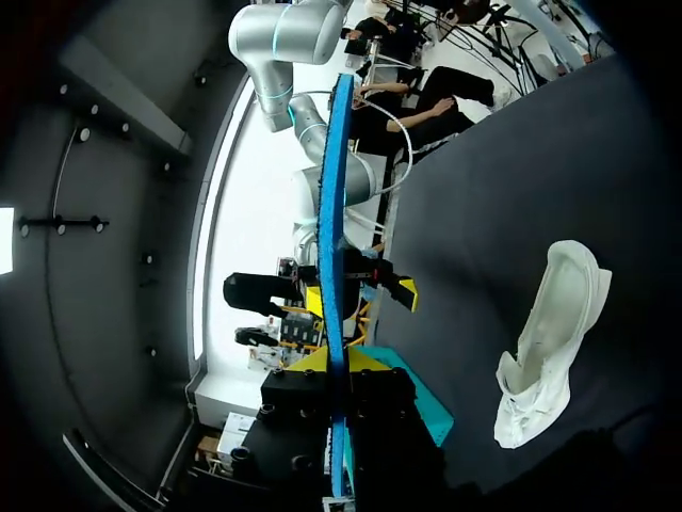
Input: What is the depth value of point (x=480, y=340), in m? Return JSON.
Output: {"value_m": 0.35}
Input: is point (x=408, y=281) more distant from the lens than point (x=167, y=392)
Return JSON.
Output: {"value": false}
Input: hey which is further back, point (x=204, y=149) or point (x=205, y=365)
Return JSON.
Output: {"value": "point (x=205, y=365)"}
